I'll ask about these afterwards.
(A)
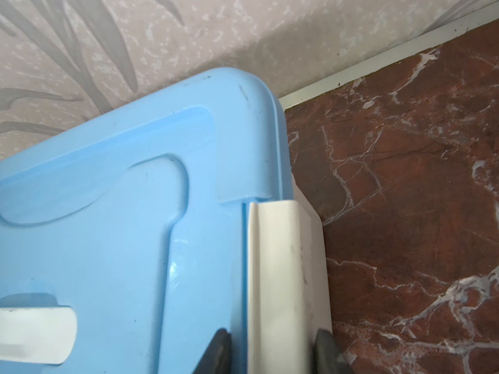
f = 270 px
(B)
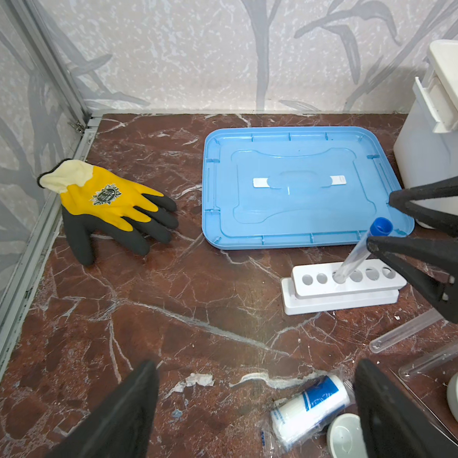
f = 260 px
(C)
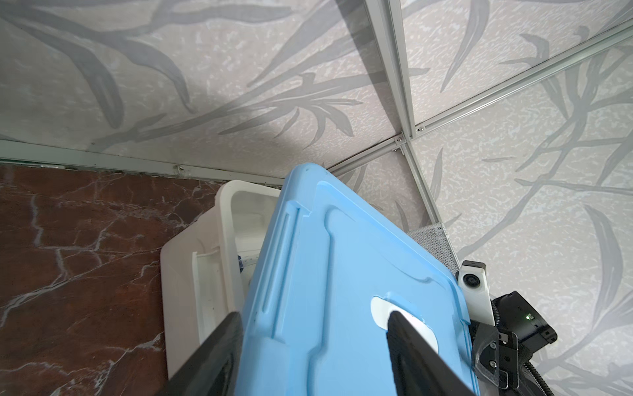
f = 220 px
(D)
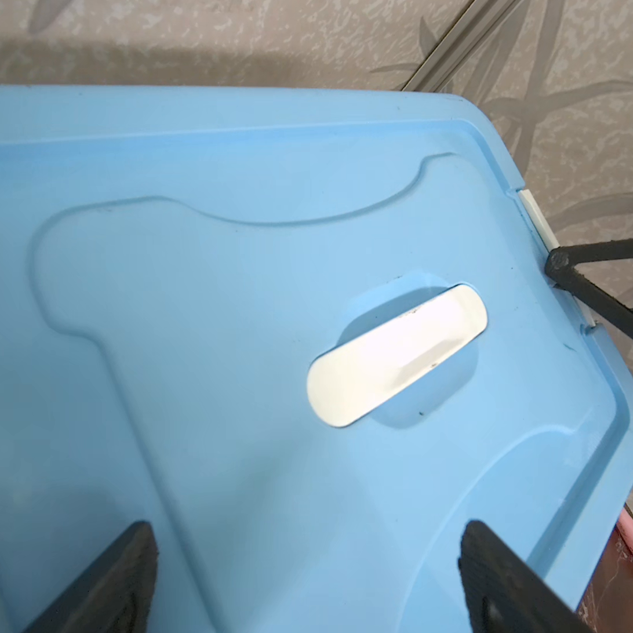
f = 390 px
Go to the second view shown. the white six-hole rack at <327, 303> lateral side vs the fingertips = Right
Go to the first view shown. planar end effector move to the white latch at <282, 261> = Right by 0.6 centimetres; up by 2.3 centimetres
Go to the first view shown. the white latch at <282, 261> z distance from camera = 9.5 centimetres
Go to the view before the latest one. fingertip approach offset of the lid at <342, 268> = 8.2 centimetres
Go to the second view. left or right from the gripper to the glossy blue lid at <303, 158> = Right
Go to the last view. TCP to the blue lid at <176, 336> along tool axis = 4.2 centimetres
